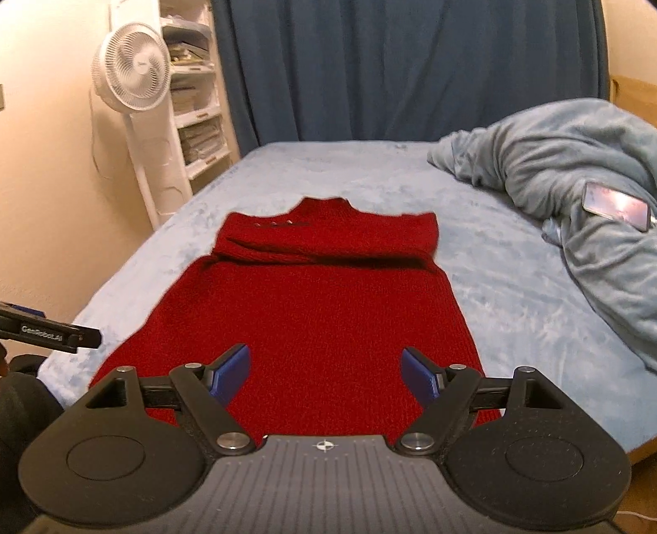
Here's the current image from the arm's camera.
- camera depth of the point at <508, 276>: 0.51 m.
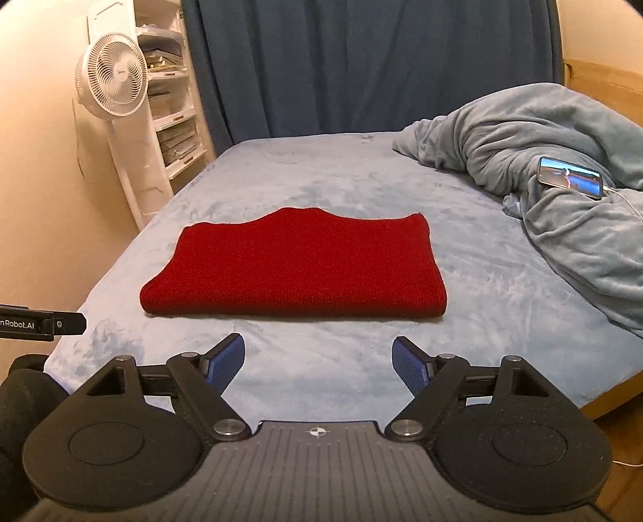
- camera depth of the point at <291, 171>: 1.03 m.
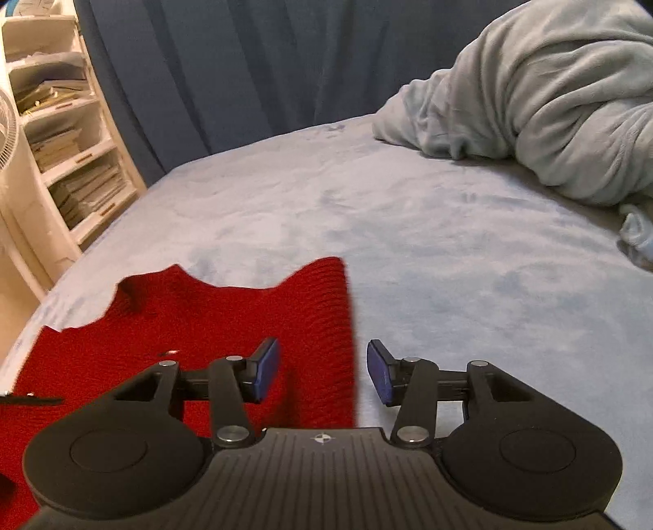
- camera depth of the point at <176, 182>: 0.91 m.
